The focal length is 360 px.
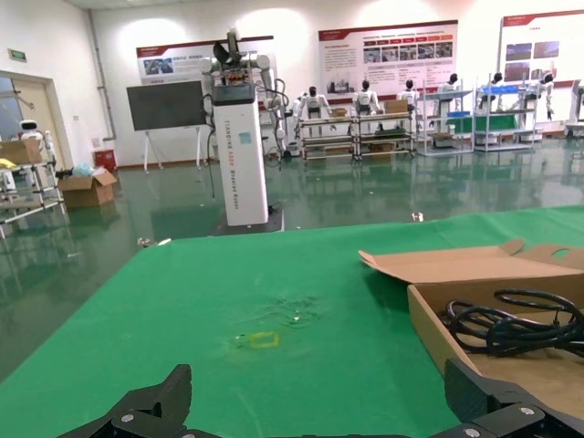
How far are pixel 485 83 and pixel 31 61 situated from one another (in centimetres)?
736.5

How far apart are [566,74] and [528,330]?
7.725 meters

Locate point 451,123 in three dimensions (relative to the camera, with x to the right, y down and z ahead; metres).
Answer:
(2.648, -1.533, 5.830)

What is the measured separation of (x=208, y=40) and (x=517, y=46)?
5.385m

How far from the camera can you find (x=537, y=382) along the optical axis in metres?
0.376

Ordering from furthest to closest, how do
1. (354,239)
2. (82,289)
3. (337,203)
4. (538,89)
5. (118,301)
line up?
(538,89) > (337,203) > (82,289) > (354,239) > (118,301)

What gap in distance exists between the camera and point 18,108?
16.956ft

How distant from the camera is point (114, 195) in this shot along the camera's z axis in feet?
16.474

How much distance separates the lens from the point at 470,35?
6179mm

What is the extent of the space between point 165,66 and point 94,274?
4.808 metres

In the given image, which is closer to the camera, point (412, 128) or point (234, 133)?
point (234, 133)

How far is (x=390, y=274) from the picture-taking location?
55.8 centimetres

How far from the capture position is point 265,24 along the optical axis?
6.222 m

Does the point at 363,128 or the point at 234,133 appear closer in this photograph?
the point at 234,133

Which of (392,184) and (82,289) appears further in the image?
(392,184)

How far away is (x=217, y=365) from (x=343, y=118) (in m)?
5.635

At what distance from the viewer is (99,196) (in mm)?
4843

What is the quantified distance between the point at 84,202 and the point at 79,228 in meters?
1.189

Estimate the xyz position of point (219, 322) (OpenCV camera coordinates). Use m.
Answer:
(-0.107, 0.161, 0.547)

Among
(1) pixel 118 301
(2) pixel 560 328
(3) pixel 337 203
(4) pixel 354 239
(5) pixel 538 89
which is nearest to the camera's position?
(2) pixel 560 328

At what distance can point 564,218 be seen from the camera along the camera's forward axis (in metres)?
0.852

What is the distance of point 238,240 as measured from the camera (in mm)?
861

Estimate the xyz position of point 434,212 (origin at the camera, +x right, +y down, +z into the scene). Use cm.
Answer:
(133.5, -4.7, 328.2)
